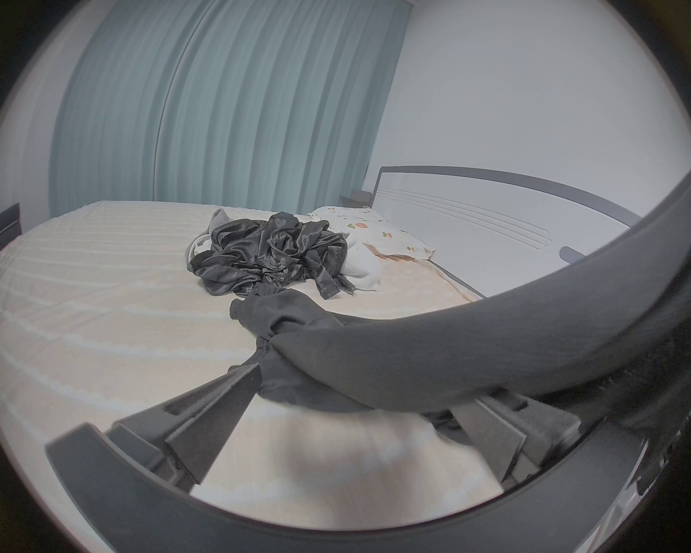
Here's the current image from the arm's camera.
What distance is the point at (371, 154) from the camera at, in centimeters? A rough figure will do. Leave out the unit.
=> 142
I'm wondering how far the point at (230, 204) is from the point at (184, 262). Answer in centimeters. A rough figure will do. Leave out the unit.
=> 118
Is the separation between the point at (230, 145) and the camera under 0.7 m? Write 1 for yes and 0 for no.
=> 0
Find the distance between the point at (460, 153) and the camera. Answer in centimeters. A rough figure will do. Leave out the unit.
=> 65
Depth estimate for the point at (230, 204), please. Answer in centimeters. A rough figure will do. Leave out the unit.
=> 126
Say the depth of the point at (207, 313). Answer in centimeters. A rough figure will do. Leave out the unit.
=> 25
